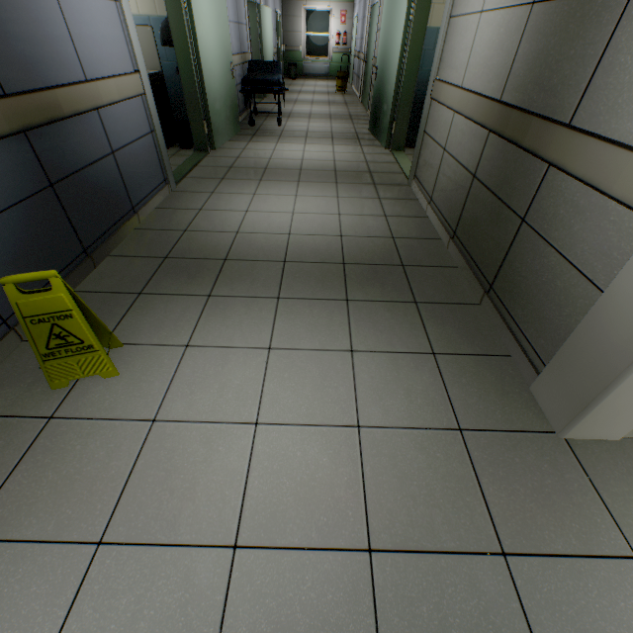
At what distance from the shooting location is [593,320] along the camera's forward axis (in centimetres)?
136

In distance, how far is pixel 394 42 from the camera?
4840 millimetres

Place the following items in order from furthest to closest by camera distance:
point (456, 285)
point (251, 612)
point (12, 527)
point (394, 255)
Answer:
1. point (394, 255)
2. point (456, 285)
3. point (12, 527)
4. point (251, 612)

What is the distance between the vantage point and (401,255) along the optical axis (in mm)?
2811

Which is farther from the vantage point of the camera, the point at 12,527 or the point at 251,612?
the point at 12,527

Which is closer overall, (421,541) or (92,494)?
(421,541)

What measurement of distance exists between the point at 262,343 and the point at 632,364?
171 cm

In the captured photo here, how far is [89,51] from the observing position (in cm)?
240

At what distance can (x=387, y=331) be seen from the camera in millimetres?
2068

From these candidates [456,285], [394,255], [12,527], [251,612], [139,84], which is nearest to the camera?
[251,612]

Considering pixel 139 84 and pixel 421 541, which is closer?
pixel 421 541

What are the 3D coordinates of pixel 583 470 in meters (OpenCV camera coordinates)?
(1.20, 0.69, 1.43)

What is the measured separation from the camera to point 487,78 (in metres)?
2.36

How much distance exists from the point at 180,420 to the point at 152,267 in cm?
150

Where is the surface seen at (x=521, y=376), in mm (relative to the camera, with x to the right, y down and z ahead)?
(1181, 344, 1821)

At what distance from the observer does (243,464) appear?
4.60ft

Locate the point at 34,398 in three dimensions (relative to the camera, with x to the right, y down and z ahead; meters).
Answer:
(-1.45, 0.42, 1.62)

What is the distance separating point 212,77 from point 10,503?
5.53m

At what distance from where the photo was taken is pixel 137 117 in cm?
307

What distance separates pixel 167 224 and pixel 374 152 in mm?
3800

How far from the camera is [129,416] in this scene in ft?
5.11

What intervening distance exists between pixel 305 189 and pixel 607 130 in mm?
3069

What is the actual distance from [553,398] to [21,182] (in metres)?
3.19
